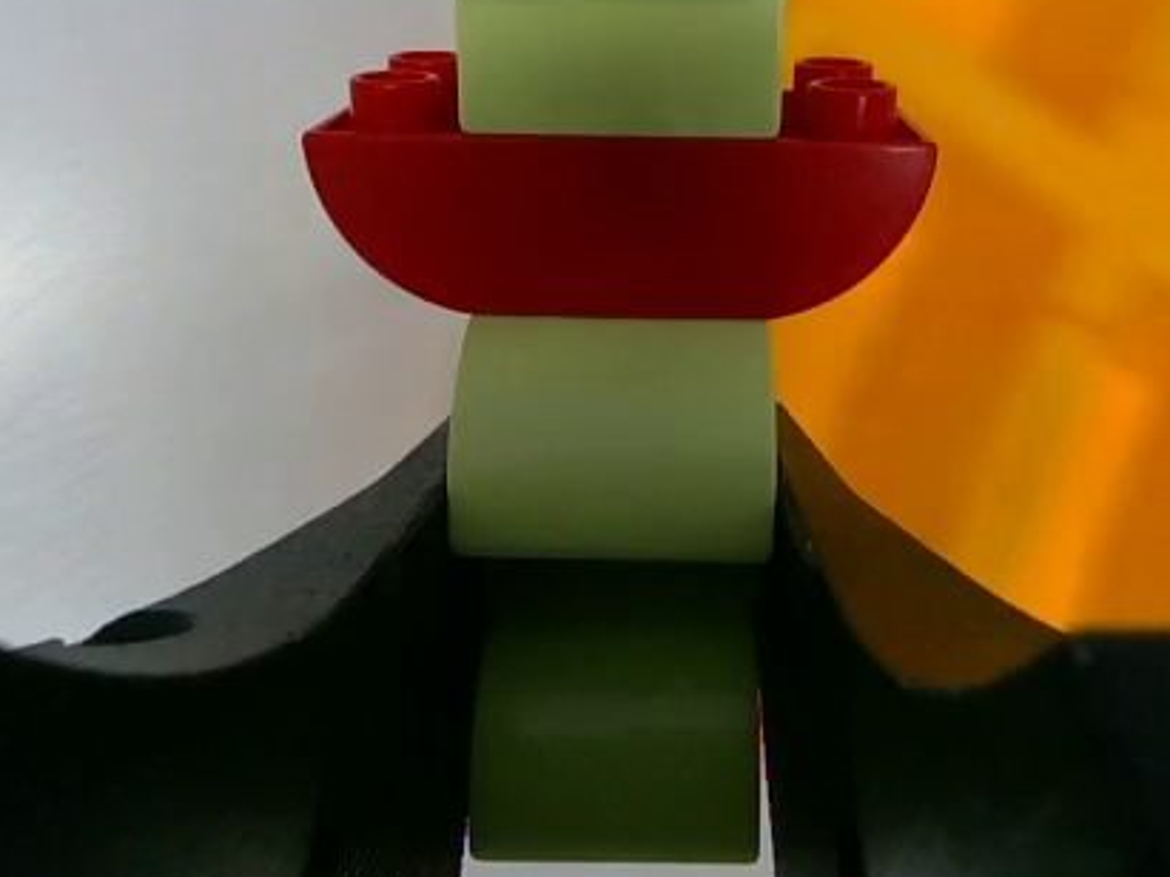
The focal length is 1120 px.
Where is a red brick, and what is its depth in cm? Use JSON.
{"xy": [619, 189], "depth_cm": 10.7}
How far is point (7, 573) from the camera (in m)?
0.274
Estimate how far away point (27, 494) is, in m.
0.276
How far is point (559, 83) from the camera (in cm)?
10.5
